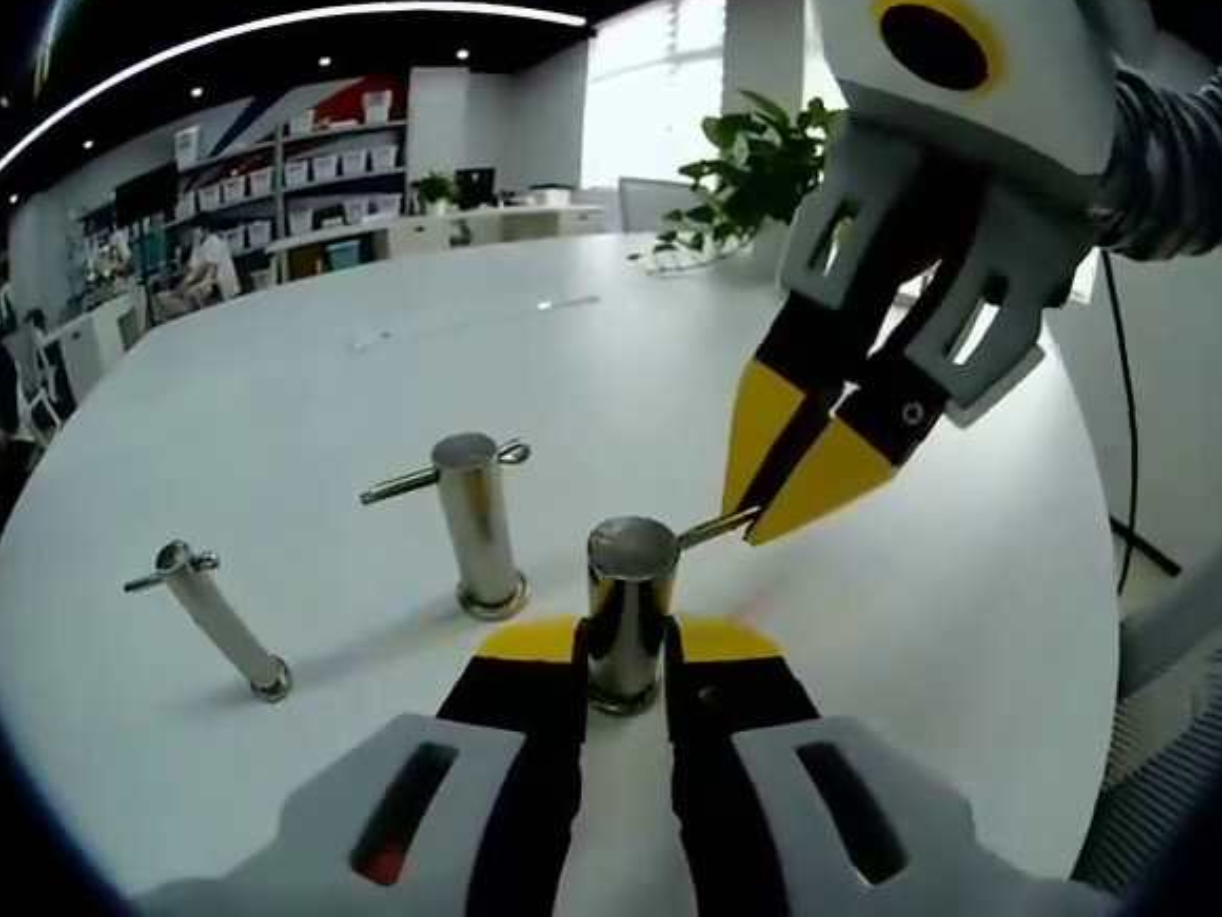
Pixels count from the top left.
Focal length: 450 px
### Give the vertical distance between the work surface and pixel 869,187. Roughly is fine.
Approx. 145 mm

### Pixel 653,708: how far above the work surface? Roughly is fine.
Approx. 0 mm

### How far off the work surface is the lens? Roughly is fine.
Approx. 134 mm

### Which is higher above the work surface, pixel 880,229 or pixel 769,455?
Pixel 880,229

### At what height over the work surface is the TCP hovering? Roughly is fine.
Approx. 26 mm

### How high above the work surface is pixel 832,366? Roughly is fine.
Approx. 94 mm

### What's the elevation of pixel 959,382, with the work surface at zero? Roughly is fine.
Approx. 104 mm

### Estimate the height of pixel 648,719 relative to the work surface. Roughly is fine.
Approx. 0 mm

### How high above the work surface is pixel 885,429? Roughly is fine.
Approx. 86 mm

